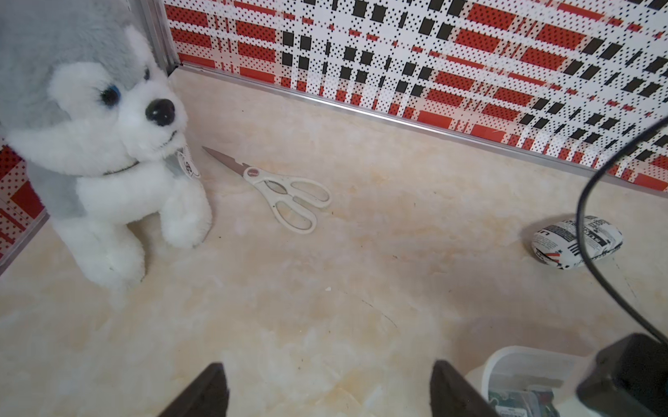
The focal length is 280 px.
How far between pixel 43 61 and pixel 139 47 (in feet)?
0.183

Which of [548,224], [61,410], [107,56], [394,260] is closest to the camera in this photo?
[107,56]

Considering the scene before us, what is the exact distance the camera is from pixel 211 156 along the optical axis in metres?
0.392

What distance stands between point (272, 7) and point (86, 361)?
49.6 centimetres

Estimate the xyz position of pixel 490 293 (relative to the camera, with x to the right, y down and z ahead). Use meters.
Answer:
(0.200, 0.104, 0.360)

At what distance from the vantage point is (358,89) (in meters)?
0.550

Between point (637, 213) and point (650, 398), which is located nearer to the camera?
point (650, 398)

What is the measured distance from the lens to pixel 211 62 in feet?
1.735

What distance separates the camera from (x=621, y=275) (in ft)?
1.381

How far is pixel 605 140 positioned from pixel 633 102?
0.078 m

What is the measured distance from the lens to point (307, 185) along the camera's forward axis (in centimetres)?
39.8

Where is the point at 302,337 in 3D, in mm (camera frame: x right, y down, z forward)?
(-34, 127, 285)

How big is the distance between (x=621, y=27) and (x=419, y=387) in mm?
558

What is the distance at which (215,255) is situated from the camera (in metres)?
0.315

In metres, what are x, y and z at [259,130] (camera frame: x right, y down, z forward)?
(-0.118, -0.115, 0.442)

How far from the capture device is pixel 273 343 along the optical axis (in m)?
0.277

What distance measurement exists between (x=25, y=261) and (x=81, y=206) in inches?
5.18

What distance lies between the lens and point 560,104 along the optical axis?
20.88 inches

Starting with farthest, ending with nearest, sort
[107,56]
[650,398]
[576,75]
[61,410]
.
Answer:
1. [576,75]
2. [61,410]
3. [107,56]
4. [650,398]

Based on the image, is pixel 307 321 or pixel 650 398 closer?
pixel 650 398

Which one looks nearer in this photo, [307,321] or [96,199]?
[96,199]

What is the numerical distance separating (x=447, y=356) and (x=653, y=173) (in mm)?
640

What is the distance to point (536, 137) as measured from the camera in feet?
1.918
